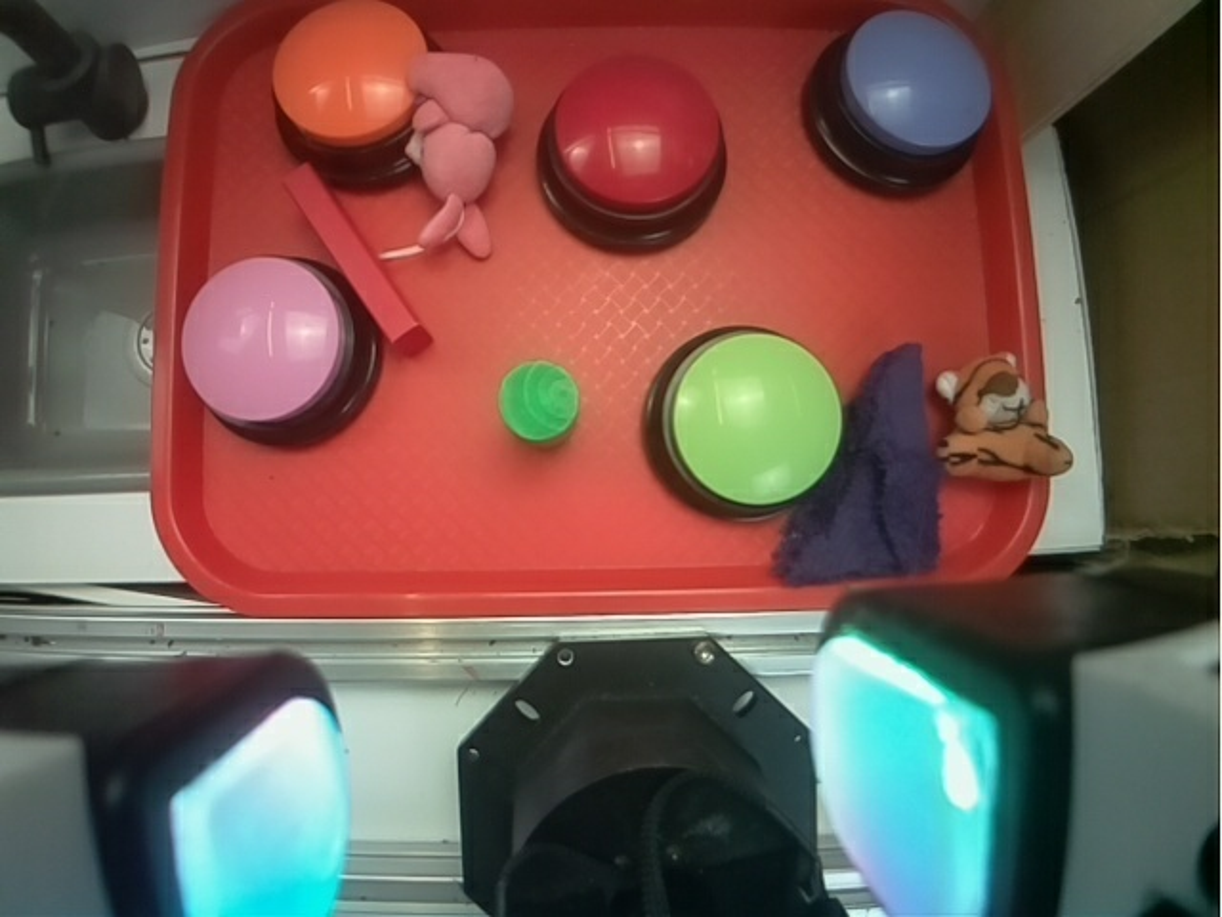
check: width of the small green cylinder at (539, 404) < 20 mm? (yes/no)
no
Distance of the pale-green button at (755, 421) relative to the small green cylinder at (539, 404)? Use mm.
roughly 88 mm
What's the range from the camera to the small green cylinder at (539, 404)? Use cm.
That's 23.7 cm.
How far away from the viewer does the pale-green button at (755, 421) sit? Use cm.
That's 25.6 cm.
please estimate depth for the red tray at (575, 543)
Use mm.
Roughly 291 mm from the viewpoint.
